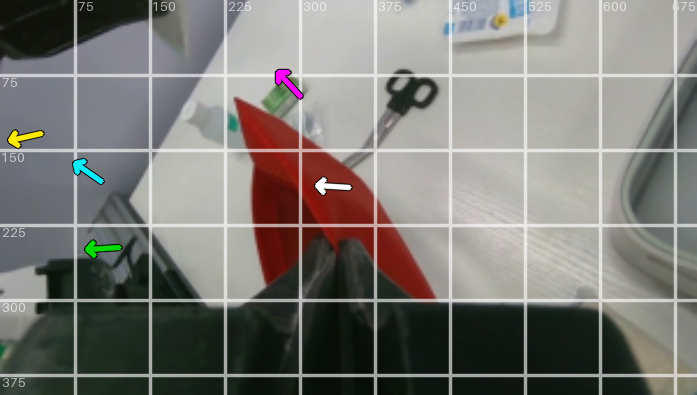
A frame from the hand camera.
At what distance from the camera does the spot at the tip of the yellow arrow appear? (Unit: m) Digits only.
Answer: 0.546
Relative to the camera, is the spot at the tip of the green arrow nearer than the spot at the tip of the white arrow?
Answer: no
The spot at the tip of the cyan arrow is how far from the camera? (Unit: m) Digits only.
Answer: 0.619
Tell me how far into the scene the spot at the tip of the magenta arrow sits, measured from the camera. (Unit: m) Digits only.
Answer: 0.541
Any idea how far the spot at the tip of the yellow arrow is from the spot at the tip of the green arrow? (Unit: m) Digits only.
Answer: 0.226
